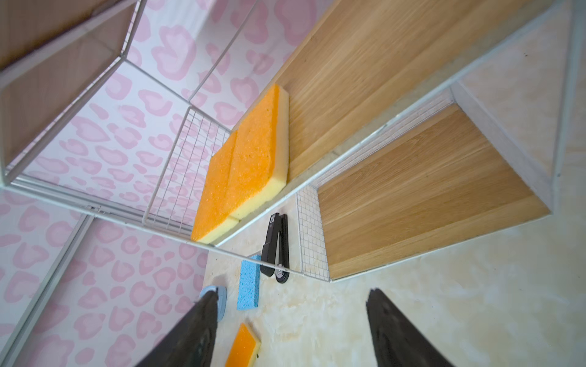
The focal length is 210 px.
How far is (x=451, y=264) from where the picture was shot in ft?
0.881

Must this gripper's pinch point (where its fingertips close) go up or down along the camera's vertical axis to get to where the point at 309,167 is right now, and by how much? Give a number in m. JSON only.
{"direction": "up", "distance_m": 0.062}

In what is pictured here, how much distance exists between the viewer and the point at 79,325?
1.857ft

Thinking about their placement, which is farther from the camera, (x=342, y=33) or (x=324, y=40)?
(x=324, y=40)

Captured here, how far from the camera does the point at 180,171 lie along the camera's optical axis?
24.10 inches

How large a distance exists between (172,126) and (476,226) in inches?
23.64

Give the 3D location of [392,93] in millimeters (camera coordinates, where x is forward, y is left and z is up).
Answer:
(116, -57, 48)

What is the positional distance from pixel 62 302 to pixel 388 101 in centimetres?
88.5

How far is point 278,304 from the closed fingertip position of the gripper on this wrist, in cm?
41.3

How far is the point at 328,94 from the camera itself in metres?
0.166

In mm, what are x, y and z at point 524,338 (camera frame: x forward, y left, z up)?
(206, -235, -145)

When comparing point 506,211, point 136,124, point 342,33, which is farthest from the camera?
point 136,124

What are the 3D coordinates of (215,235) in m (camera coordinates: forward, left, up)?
(0.220, 0.081, -0.051)

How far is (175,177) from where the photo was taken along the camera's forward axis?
632mm

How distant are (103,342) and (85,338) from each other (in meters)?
0.045

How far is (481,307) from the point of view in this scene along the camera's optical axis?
0.771 ft

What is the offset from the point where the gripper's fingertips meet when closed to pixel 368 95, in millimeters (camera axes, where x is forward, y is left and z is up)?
(36, -50, 103)

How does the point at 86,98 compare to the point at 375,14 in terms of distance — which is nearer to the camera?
the point at 375,14

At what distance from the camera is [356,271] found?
34.5cm

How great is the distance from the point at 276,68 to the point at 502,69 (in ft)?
1.199

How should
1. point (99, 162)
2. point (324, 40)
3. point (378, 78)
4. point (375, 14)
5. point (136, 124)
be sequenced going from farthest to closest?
1. point (99, 162)
2. point (136, 124)
3. point (324, 40)
4. point (375, 14)
5. point (378, 78)

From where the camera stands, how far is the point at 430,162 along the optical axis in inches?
12.72

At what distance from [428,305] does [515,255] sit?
0.364 feet

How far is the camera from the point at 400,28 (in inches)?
5.13

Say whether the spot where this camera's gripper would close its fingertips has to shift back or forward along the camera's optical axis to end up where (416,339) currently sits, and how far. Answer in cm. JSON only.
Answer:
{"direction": "back", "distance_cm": 3.0}

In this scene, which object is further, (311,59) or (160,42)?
(160,42)

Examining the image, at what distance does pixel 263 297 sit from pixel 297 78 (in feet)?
1.520
